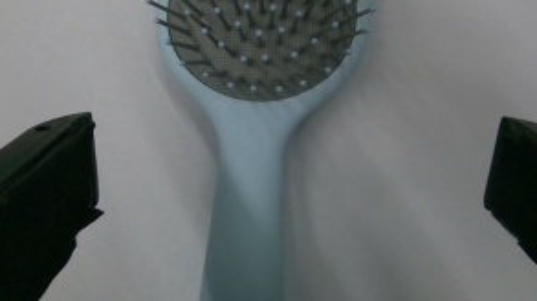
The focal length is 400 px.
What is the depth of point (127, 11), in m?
0.15
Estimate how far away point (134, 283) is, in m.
0.13
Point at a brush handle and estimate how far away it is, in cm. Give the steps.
Location: (244, 256)
Endpoints: (212, 216), (280, 218)
Size in pixels = sqrt((280 - 212)^2 + (218 - 216)^2) = 68 px
Actual size ≈ 2.0 cm
Depth = focal length * actual size / size in pixels = 400 * 2.0 / 68 = 11.8 cm
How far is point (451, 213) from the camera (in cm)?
12.9
